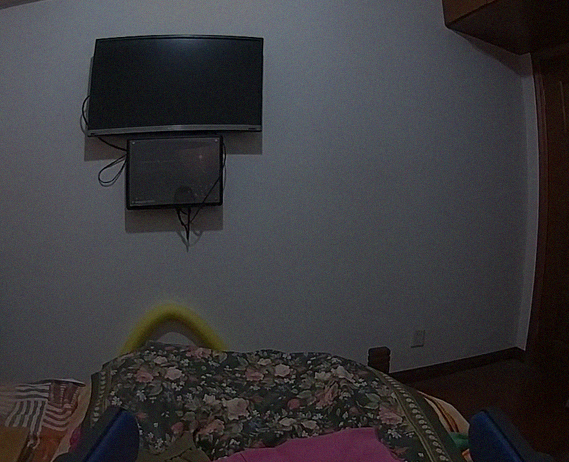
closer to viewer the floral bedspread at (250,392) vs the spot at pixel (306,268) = floral bedspread at (250,392)
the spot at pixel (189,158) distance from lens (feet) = 5.2
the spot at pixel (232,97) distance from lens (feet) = 5.4
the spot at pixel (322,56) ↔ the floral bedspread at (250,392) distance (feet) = 5.2
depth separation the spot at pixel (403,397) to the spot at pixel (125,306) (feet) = 2.9
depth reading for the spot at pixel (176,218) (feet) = 5.5
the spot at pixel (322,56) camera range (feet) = 6.0
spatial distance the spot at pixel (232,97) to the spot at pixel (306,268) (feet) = 2.8
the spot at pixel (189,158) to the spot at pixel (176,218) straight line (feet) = 0.9
